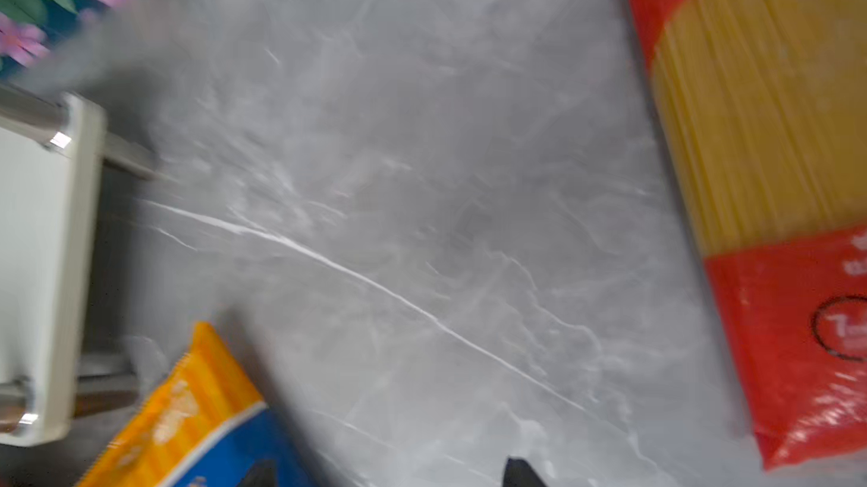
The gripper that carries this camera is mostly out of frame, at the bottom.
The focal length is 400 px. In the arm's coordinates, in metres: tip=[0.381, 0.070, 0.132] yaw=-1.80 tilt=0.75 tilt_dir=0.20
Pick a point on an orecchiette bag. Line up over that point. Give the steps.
Orecchiette bag: pixel (184, 443)
Where the gripper would land: (468, 403)
Offset right in the picture ≈ -0.141 m
Offset up in the picture ≈ -0.020 m
Picture right, in the arm's axes = (cos(yaw), sin(yaw)) = (cos(-1.80), sin(-1.80)) = (-0.227, -0.974)
Picture up, in the arm's axes = (-sin(yaw), cos(yaw)) = (0.974, -0.227)
Move = offset right · picture right + offset up · picture up = -0.141 · (-0.227, -0.974) + (-0.020) · (0.974, -0.227) = (0.013, 0.142) m
Goal = tip + move = (0.381, 0.070) + (0.013, 0.142) = (0.394, 0.212) m
Distance to move = √(0.013² + 0.142²) = 0.143 m
Already lined up (within 0.02 m)? 0.143 ≥ 0.02, so no
